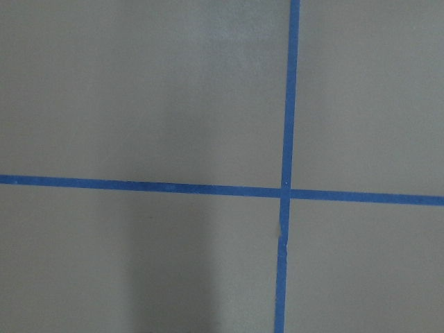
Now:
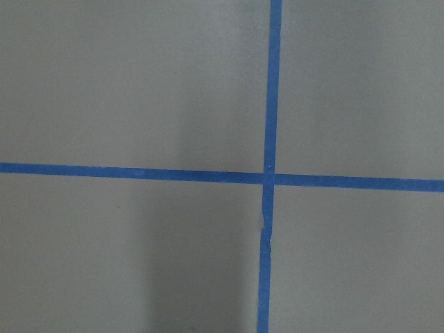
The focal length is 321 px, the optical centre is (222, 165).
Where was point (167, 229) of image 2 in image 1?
[196, 237]
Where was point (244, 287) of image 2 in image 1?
[263, 286]
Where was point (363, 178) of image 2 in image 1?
[364, 193]
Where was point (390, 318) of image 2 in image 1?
[384, 309]
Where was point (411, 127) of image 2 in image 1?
[403, 151]
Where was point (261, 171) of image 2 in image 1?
[279, 186]
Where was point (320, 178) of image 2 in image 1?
[328, 193]
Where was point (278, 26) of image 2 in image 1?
[294, 61]
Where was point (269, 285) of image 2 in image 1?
[285, 284]
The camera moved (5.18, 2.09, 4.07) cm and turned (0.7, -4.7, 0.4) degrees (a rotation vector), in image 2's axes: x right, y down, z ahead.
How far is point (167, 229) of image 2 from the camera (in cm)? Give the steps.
Match in image 1: (196, 237)
Lens distortion: small
Without the rotation = (196, 237) rotated by (-0.7, 4.7, -0.4) degrees = (223, 241)
Disparity in x = 223 − 167 = 56 px
Pixels from centre = 223 − 222 = 1 px
Depth = (focal length × move right − pixels from centre × move ahead) ÷ disparity = (321 × 5.18 − 1 × 4.07) ÷ 56 = (1662.78 − 4.07) ÷ 56 = 1658.71 ÷ 56 = 29.6 cm
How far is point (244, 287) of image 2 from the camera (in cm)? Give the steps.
Match in image 1: (263, 286)
Lens distortion: small
Without the rotation = (263, 286) rotated by (-0.7, 4.7, -0.4) degrees = (291, 292)
Disparity in x = 291 − 244 = 47 px
Pixels from centre = 291 − 222 = 69 px
Depth = (focal length × move right − pixels from centre × move ahead) ÷ disparity = (321 × 5.18 − 69 × 4.07) ÷ 47 = (1662.78 − 280.83) ÷ 47 = 1381.95 ÷ 47 = 29.4 cm
